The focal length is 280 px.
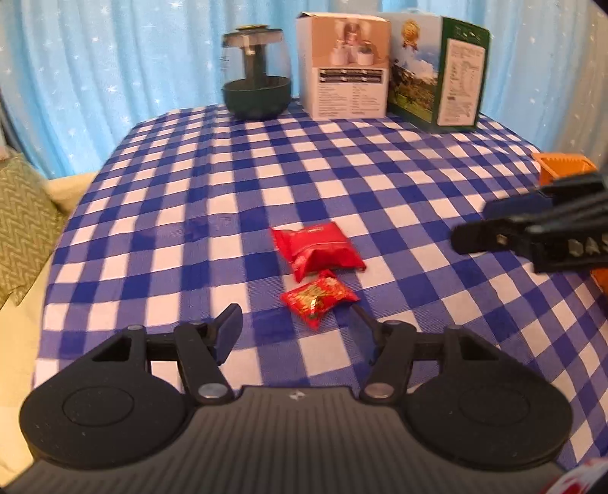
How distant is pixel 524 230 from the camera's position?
104 mm

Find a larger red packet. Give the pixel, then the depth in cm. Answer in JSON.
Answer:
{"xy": [317, 251], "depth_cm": 20.0}

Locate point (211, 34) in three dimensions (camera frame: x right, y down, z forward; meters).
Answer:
(-0.217, -0.529, 0.564)

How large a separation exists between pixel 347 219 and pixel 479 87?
38.2cm

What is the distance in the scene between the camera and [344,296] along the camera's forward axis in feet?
0.620

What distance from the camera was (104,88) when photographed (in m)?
0.635

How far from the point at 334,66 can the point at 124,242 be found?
1.274 feet

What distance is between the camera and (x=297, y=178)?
31.0 cm

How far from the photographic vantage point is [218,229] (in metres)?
0.255

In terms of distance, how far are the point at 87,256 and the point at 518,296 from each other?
0.411m

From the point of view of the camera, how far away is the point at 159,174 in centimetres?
33.3

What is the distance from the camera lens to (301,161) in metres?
0.339

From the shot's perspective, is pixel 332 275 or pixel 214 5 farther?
pixel 214 5

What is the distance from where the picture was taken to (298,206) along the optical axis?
27.6 cm

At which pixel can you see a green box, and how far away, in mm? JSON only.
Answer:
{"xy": [441, 95], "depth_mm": 365}

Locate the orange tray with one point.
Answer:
(562, 167)

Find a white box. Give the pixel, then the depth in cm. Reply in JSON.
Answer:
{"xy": [344, 91], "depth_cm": 41.9}

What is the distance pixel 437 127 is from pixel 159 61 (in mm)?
730

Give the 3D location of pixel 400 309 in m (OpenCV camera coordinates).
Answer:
(0.076, 0.051, 0.192)

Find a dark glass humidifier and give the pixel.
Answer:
[256, 87]

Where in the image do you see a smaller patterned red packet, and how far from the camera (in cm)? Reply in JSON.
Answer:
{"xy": [317, 300], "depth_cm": 18.3}

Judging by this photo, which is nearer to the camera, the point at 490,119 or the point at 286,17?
the point at 490,119
